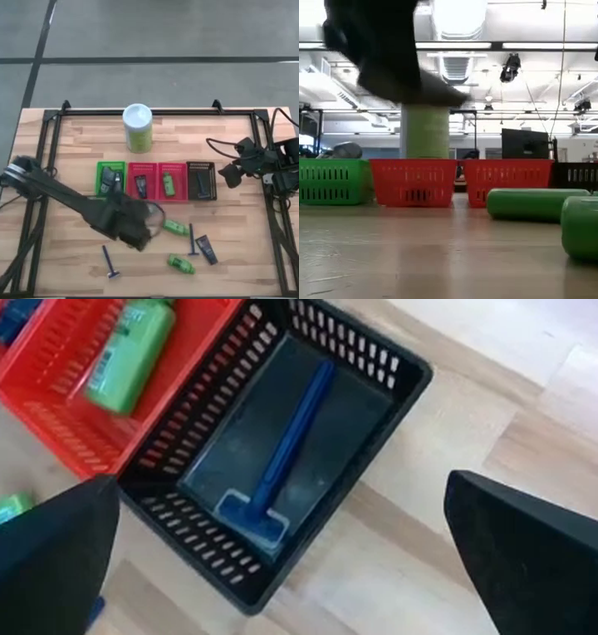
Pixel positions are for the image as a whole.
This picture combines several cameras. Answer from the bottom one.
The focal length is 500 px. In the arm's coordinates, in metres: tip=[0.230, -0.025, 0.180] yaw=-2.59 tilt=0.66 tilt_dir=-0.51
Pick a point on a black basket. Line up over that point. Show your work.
Black basket: at (280, 434)
Going straight down, the gripper lands at: (383, 511)
Error right in the picture ~ -0.059 m
Error up in the picture ~ 0.047 m
Picture right, in the arm's axes = (cos(yaw), sin(yaw)) = (cos(-2.59), sin(-2.59)) = (-0.852, -0.524)
Picture up, in the arm's axes = (-sin(yaw), cos(yaw)) = (0.524, -0.852)
Move = error right * picture right + error up * picture up = -0.059 * (-0.852, -0.524) + 0.047 * (0.524, -0.852) = (0.075, -0.009) m
Goal = tip + move = (0.230, -0.025) + (0.075, -0.009) = (0.305, -0.034) m
Length of the move = sqrt(0.075**2 + (-0.009)**2) = 0.076 m
Already lined up (within 0.02 m)? 0.076 >= 0.02, so no
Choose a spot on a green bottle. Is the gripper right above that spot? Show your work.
Green bottle: at (137, 343)
Going straight down, the gripper lands at: (383, 511)
Error right in the picture ~ -0.149 m
Error up in the picture ~ 0.109 m
Picture right, in the arm's axes = (cos(yaw), sin(yaw)) = (cos(-2.59), sin(-2.59)) = (-0.852, -0.524)
Picture up, in the arm's axes = (-sin(yaw), cos(yaw)) = (0.524, -0.852)
Move = error right * picture right + error up * picture up = -0.149 * (-0.852, -0.524) + 0.109 * (0.524, -0.852) = (0.184, -0.015) m
Goal = tip + move = (0.230, -0.025) + (0.184, -0.015) = (0.414, -0.040) m
Length of the move = sqrt(0.184**2 + (-0.015)**2) = 0.185 m
Lined up (within 0.02 m)? 0.185 >= 0.02, so no
